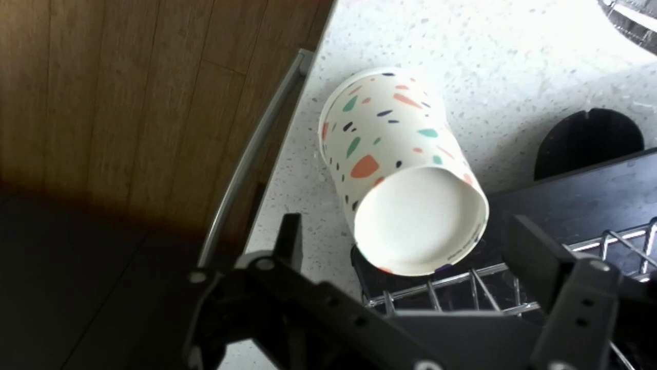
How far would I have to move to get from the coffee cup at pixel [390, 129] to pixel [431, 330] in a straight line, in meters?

Approx. 0.113 meters

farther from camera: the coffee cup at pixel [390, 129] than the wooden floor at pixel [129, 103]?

No

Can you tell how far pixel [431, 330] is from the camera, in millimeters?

Approx. 89 millimeters

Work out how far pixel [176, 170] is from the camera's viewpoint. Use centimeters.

Approx. 131.6 centimeters

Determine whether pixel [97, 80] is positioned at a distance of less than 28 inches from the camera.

No

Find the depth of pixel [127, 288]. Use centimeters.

Approx. 111.4 centimeters

